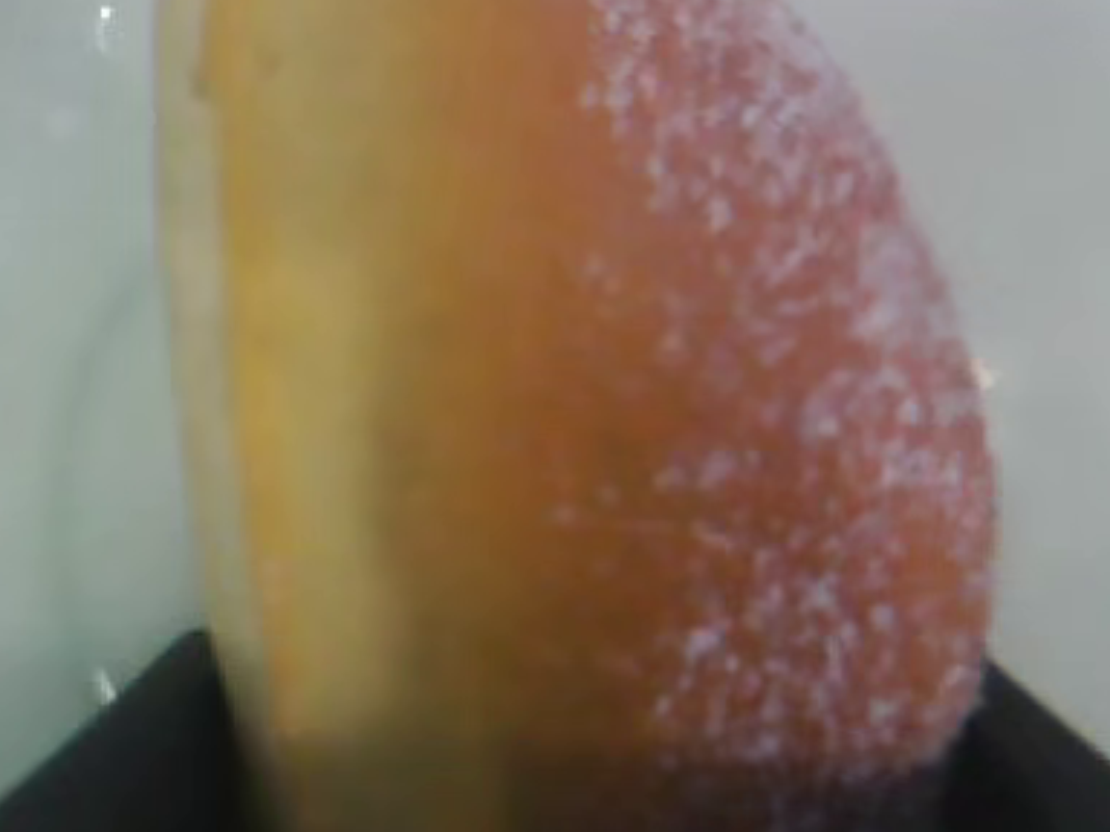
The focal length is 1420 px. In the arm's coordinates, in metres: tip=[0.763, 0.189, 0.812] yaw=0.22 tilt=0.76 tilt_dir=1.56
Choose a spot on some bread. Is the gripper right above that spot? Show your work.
Bread: at (588, 463)
Going straight down, the gripper lands at: (569, 732)
Error right in the picture ≈ -0.009 m
Error up in the picture ≈ 0.011 m
Picture right, in the arm's axes = (cos(yaw), sin(yaw)) = (cos(0.22), sin(0.22)) = (0.976, 0.218)
Picture up, in the arm's axes = (-sin(yaw), cos(yaw)) = (-0.218, 0.976)
Move = error right · picture right + error up · picture up = -0.009 · (0.976, 0.218) + 0.011 · (-0.218, 0.976) = (-0.011, 0.009) m
New position = tip + move = (0.763, 0.189) + (-0.011, 0.009) = (0.752, 0.198) m
Length of the move = √((-0.011)² + 0.009²) = 0.014 m
Lined up (within 0.02 m)? 0.014 < 0.02, so yes
